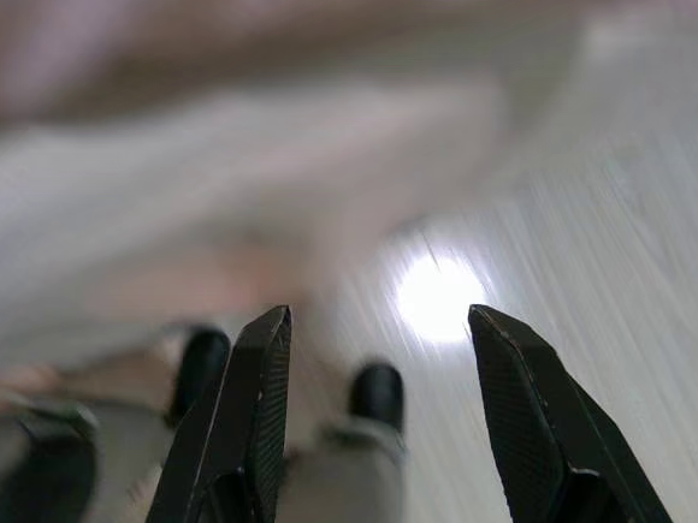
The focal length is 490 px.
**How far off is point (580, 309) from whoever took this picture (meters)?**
About 0.615 meters.

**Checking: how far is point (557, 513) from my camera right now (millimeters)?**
I'd estimate 72 millimeters.

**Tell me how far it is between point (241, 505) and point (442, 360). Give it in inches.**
About 22.4 inches.

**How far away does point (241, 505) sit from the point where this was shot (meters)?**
It's about 0.070 meters away.

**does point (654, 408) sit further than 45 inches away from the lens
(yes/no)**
no

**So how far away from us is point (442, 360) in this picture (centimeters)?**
It's 61.7 centimeters away.

